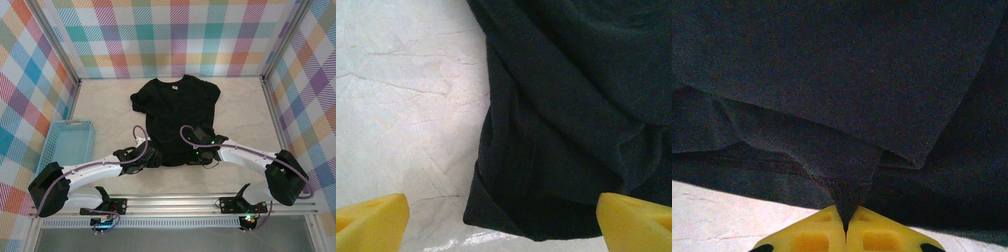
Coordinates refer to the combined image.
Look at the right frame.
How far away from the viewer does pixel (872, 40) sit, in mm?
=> 97mm.
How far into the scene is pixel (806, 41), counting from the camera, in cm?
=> 10.2cm.
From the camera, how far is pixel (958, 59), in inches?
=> 3.7in.
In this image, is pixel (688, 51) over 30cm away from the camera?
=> No.
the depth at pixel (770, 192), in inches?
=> 6.0in.
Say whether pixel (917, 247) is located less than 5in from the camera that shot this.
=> Yes.
